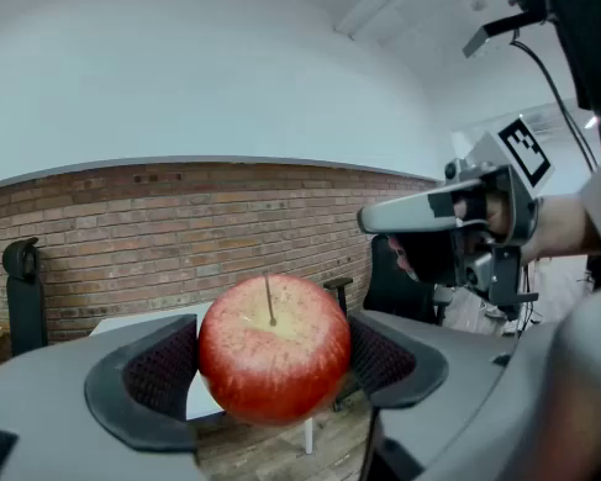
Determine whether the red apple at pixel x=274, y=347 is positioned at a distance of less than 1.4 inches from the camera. No.
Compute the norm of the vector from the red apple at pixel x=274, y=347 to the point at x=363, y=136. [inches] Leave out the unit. 59.5
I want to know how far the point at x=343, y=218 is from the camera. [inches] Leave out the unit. 51.8
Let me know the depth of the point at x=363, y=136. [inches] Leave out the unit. 49.1
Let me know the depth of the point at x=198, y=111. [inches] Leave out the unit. 24.8
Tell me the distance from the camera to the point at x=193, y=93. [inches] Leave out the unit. 23.8
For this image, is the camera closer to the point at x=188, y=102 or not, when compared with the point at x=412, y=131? Yes.
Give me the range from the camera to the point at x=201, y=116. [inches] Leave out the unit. 25.3
